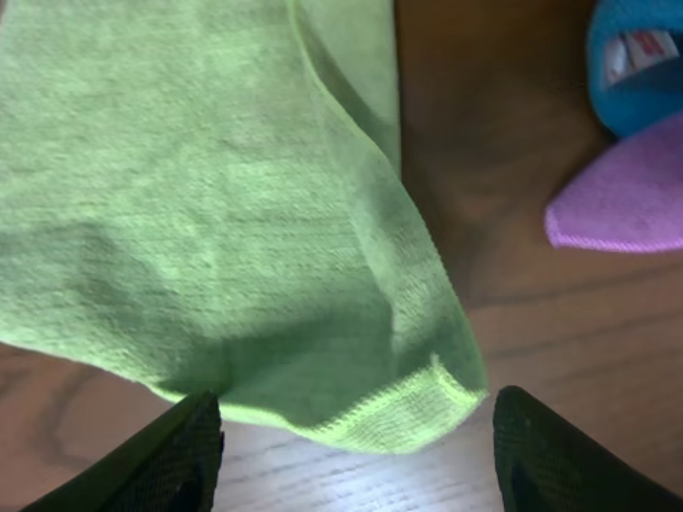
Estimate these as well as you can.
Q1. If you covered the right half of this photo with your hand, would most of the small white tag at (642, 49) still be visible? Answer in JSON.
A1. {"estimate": "no"}

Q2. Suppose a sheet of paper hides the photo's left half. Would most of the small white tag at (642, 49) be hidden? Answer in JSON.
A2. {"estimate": "no"}

